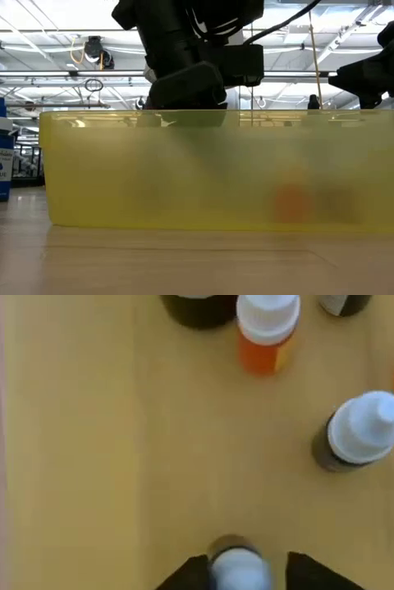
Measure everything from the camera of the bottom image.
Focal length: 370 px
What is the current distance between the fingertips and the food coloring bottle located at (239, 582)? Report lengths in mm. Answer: 13 mm
